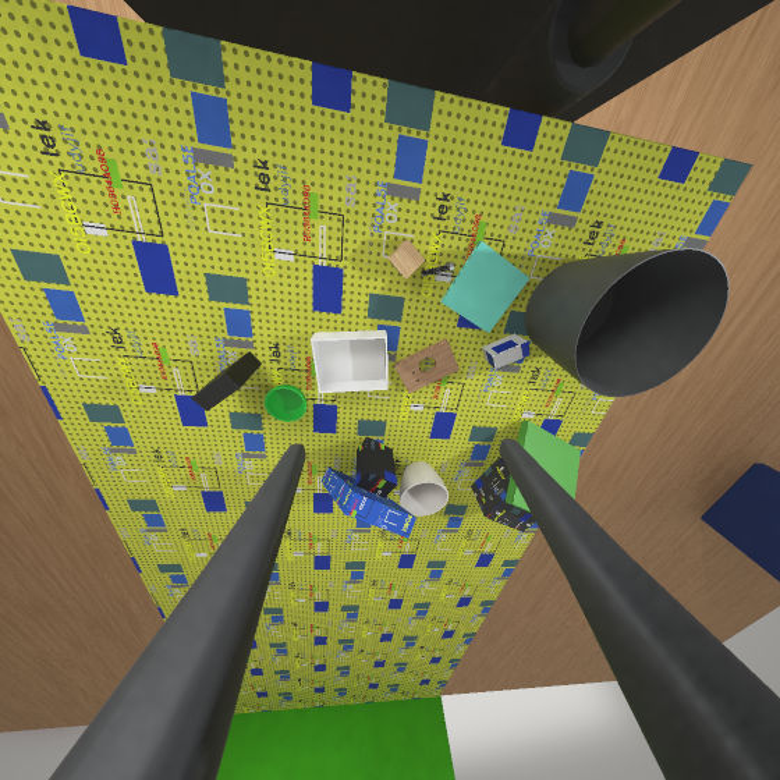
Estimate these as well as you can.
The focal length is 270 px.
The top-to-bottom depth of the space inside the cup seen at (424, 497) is 6 cm.
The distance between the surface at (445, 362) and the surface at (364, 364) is 13 cm.
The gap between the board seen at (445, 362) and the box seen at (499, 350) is 5 cm.
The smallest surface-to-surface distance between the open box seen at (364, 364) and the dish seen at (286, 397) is 3 cm.
